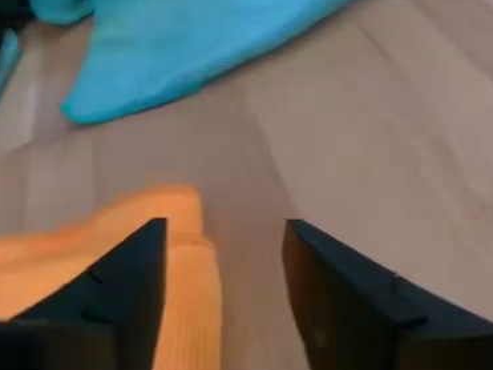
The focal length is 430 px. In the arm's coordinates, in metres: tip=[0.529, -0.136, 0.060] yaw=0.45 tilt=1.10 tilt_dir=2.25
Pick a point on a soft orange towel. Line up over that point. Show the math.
Soft orange towel: at (15, 269)
Where the gripper would land: (294, 324)
Error right in the picture ≈ -0.131 m
Error up in the picture ≈ 0.043 m
Picture right, in the arm's axes = (cos(yaw), sin(yaw)) = (cos(0.45), sin(0.45)) = (0.900, 0.435)
Picture up, in the arm's axes = (-sin(yaw), cos(yaw)) = (-0.435, 0.900)
Move = error right × picture right + error up × picture up = -0.131 × (0.900, 0.435) + 0.043 × (-0.435, 0.900) = (-0.137, -0.018) m
New position = tip + move = (0.529, -0.136) + (-0.137, -0.018) = (0.392, -0.154) m
Distance to move = √((-0.137)² + (-0.018)²) = 0.138 m
Lined up before moving (within 0.02 m)? 0.138 ≥ 0.02, so no
